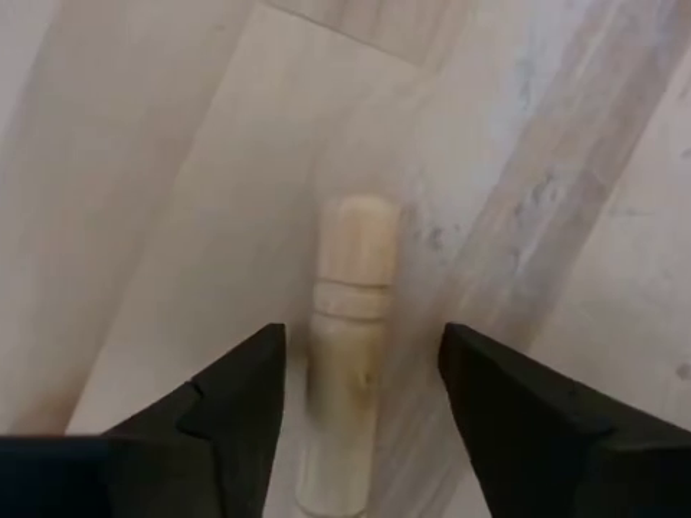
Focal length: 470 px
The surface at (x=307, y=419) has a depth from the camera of 10 centimetres.
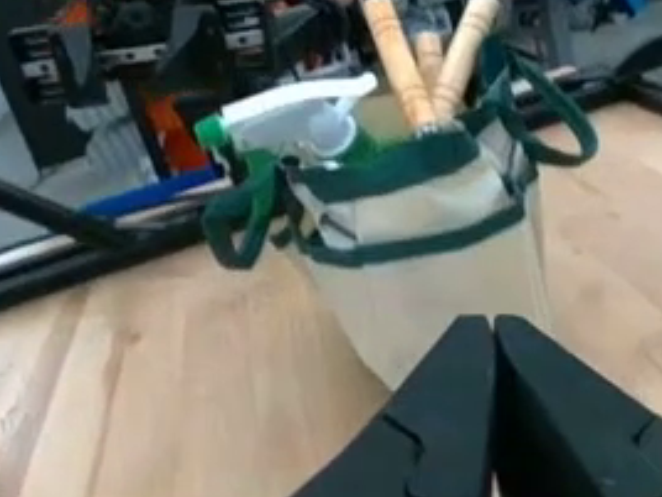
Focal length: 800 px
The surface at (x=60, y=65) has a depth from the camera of 56 centimetres.
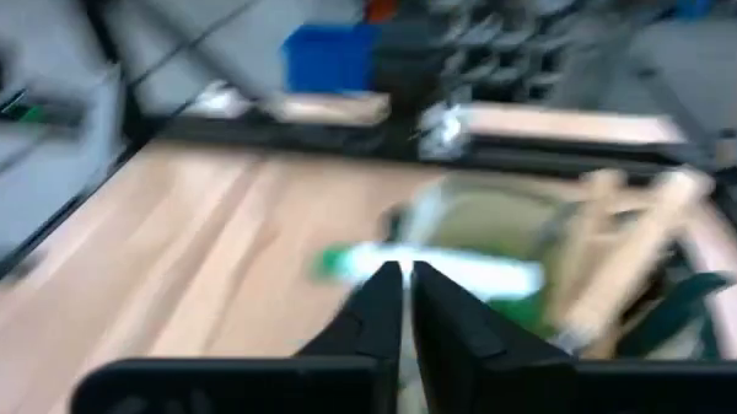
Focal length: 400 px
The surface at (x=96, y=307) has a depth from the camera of 35 centimetres.
